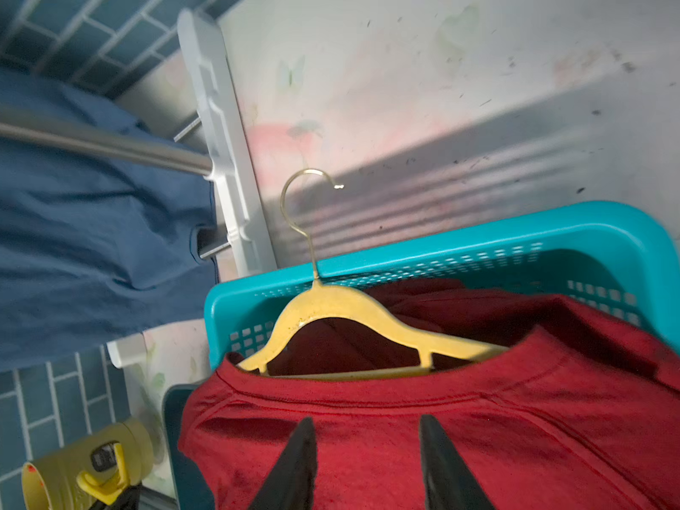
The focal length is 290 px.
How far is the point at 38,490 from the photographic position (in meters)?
0.47

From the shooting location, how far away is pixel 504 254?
0.19 m

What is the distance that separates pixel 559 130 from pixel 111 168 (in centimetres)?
53.8

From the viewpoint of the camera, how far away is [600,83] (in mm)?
206

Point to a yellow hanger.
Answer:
(347,308)

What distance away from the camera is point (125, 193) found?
17.14 inches

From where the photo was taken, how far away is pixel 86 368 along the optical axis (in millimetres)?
611

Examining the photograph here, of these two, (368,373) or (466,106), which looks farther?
(466,106)

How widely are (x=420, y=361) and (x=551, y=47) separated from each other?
0.820ft

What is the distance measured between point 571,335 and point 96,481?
0.64 m

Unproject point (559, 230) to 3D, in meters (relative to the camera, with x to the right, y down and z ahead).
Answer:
(0.115, -0.012, 0.142)

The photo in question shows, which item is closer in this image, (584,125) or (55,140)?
(584,125)

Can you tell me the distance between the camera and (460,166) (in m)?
0.26

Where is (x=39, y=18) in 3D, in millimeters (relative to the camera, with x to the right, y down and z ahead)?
(-387, -286, 414)

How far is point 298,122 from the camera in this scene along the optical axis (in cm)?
34.8

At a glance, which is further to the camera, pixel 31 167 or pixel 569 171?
pixel 31 167

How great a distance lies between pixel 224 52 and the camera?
1.280 ft

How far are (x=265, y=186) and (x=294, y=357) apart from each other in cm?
21.3
